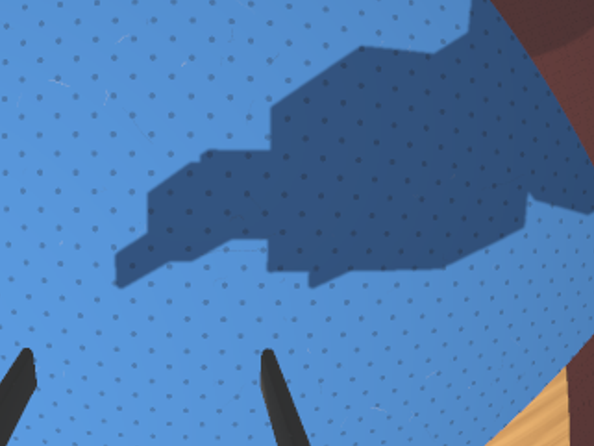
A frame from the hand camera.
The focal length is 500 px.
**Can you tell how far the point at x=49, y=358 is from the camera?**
Approximately 17.3 cm.

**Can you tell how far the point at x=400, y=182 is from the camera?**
Approximately 18.8 cm.

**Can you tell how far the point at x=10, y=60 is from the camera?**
Approximately 15.0 cm.

